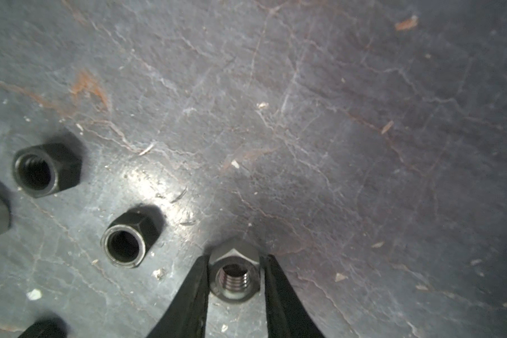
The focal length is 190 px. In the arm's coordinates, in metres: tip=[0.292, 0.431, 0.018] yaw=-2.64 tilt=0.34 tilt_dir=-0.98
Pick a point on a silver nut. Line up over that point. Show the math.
Silver nut: at (235, 251)
Spot straight below the gripper: (235, 270)
Error right in the picture ≈ 0.000 m
Error up in the picture ≈ 0.013 m
Picture right, in the arm's axes = (cos(yaw), sin(yaw)) = (cos(-2.64), sin(-2.64)) = (-0.877, -0.481)
Picture up, in the arm's axes = (-sin(yaw), cos(yaw)) = (0.481, -0.877)
Move = error right × picture right + error up × picture up = 0.000 × (-0.877, -0.481) + 0.013 × (0.481, -0.877) = (0.006, -0.011) m
New position = tip + move = (0.292, 0.431) + (0.006, -0.011) = (0.298, 0.420) m
Distance to move = √(0.006² + (-0.011)²) = 0.013 m
Lined up already (within 0.02 m)? 0.013 < 0.02, so yes
